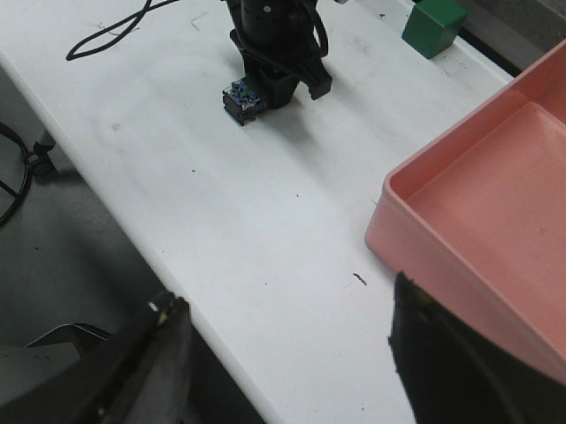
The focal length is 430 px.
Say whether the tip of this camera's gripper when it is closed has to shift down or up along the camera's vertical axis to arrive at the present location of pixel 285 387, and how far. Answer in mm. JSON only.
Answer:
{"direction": "down", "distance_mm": 116}

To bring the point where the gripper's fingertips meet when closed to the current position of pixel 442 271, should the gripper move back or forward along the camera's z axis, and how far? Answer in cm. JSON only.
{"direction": "forward", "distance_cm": 21.8}

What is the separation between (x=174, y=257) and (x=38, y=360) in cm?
49.8

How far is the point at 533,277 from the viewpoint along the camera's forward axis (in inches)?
16.28

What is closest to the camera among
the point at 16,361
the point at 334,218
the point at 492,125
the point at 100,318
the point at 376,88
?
the point at 334,218

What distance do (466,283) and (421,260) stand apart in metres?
0.040

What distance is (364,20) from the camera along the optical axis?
571 millimetres

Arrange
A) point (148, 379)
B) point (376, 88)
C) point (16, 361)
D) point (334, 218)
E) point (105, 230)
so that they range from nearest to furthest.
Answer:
1. point (148, 379)
2. point (334, 218)
3. point (376, 88)
4. point (16, 361)
5. point (105, 230)

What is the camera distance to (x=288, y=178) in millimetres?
444

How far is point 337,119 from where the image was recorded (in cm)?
48.9

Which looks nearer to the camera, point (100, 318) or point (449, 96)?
point (449, 96)

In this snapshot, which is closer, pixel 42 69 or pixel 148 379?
pixel 148 379

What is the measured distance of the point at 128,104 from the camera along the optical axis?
465mm

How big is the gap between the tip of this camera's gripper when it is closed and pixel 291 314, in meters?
0.269

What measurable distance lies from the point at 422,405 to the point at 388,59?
508 millimetres

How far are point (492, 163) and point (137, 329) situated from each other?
46.4 cm

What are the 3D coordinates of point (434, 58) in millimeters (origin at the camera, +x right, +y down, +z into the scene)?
(193, -179, 549)

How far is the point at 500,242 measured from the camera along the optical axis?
427 mm

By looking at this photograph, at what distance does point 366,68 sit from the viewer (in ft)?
1.742

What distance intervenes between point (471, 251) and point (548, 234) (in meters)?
0.087

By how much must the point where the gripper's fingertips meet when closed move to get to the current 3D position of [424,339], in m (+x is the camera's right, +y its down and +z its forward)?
(0.027, -0.003, -0.024)

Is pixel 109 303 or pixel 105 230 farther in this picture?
pixel 105 230

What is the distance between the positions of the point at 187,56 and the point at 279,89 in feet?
0.435

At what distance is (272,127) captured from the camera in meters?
0.473

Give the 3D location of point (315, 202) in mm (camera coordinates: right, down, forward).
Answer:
(35, 1, 434)

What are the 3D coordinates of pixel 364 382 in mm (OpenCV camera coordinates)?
(69, 148, 358)

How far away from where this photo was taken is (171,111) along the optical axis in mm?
467
